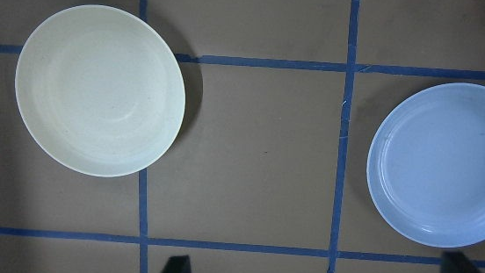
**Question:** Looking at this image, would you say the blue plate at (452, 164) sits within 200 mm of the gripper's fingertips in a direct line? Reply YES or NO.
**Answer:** NO

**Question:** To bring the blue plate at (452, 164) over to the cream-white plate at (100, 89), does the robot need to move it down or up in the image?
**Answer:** Up

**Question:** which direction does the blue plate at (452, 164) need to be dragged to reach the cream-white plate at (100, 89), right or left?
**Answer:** Left

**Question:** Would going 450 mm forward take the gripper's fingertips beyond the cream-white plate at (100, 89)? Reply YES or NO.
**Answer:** YES

